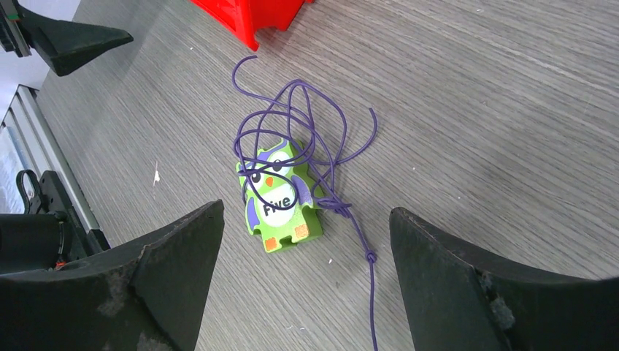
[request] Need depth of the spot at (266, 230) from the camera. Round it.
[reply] About 0.21 m.
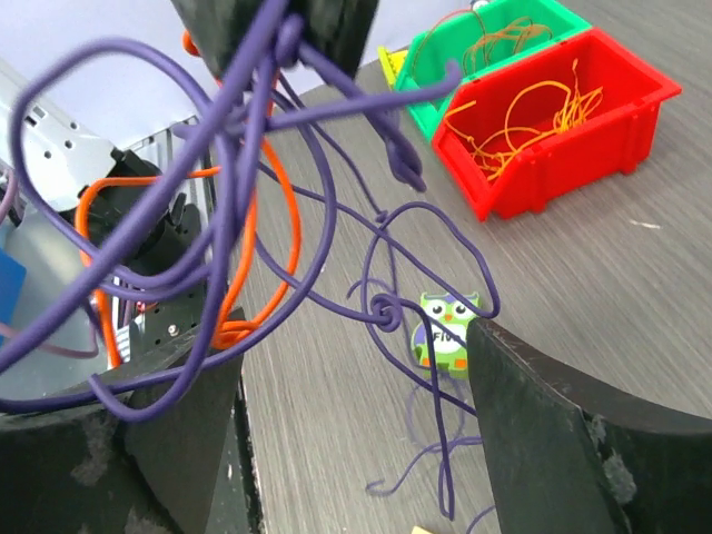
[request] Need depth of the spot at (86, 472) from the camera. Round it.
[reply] About 0.07 m.
